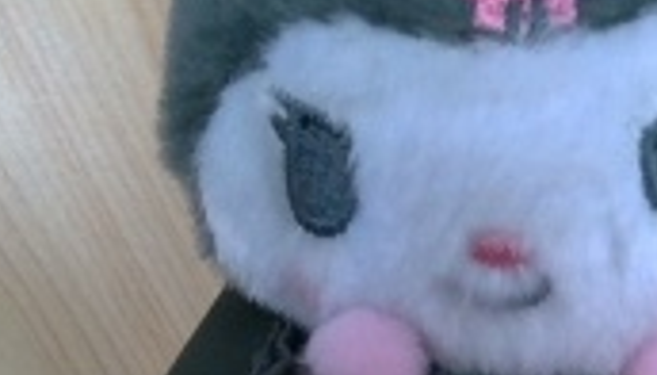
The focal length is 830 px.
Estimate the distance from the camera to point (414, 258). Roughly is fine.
7 cm
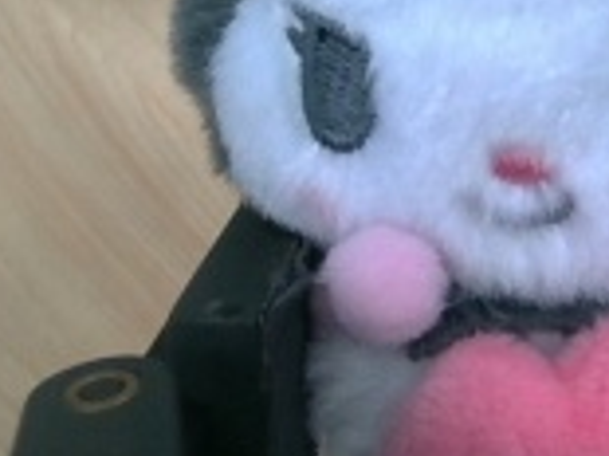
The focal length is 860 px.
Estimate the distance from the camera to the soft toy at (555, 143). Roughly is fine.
7 cm
